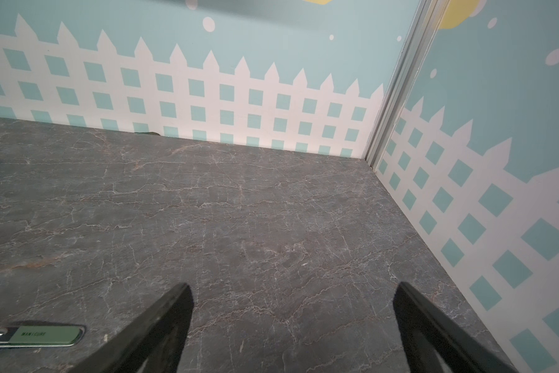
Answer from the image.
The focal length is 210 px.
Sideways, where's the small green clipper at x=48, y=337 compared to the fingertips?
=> 18.9 cm to the left
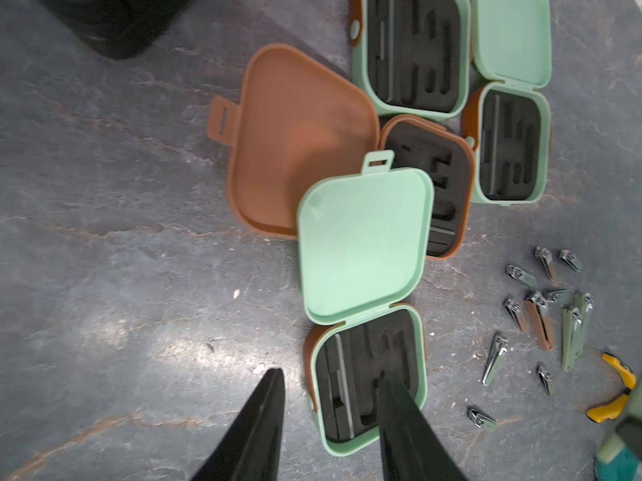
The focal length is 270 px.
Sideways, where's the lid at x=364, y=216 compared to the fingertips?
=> 2.5 cm to the right
